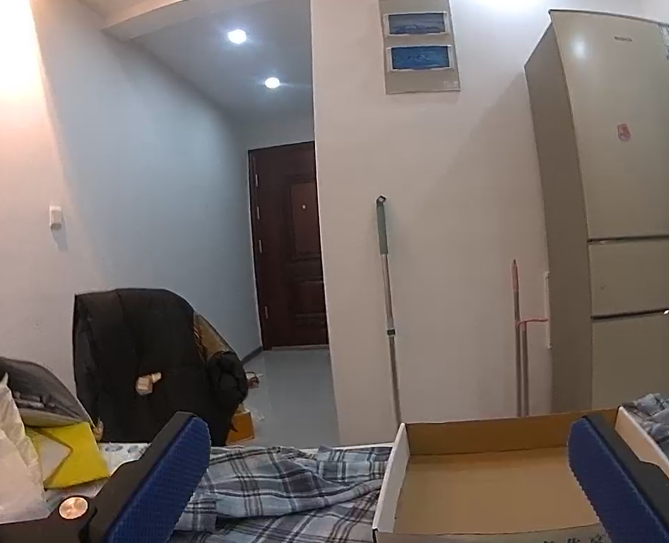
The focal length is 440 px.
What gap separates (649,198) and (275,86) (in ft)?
10.331

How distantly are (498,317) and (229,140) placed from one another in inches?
130.81

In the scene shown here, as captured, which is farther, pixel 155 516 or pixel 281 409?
pixel 281 409

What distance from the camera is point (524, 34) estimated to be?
162.6 centimetres

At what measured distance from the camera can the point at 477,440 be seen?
411mm

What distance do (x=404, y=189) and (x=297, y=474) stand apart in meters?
1.490

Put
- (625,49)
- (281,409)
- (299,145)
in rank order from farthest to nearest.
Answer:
(299,145)
(281,409)
(625,49)

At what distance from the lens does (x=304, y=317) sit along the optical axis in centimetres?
447.5

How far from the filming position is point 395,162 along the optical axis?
1.752 meters

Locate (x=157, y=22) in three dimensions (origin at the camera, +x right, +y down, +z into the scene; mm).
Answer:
(-1075, -1439, 2084)

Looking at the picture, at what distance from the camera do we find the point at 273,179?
4511 millimetres

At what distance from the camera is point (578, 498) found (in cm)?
29.7

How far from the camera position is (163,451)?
0.086 meters

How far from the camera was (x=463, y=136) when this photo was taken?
1.698m

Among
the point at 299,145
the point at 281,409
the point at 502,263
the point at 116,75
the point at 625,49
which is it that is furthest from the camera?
the point at 299,145

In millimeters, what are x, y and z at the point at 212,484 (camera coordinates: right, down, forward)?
(-123, 201, 371)

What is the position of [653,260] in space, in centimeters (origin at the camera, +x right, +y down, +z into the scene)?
(102.5, -4.8, 113.4)

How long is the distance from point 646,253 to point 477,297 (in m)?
0.722

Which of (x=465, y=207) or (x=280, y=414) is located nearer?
(x=465, y=207)

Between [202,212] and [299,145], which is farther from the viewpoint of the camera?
[299,145]

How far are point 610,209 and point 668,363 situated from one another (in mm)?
584

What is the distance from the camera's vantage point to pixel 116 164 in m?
2.279

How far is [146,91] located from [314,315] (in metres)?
2.739
